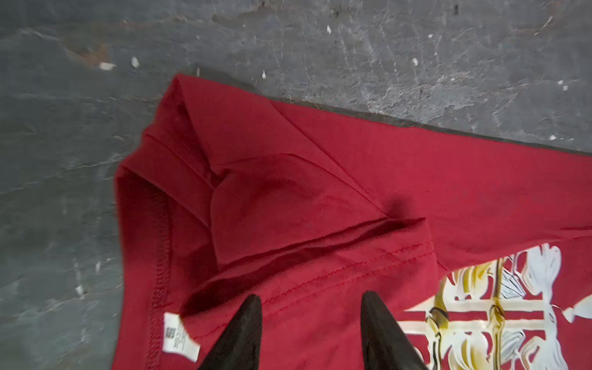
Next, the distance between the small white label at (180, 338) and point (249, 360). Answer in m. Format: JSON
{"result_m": 0.08}

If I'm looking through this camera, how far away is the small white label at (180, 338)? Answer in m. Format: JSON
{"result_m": 0.15}

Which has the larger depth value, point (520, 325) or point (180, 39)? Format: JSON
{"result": "point (520, 325)"}

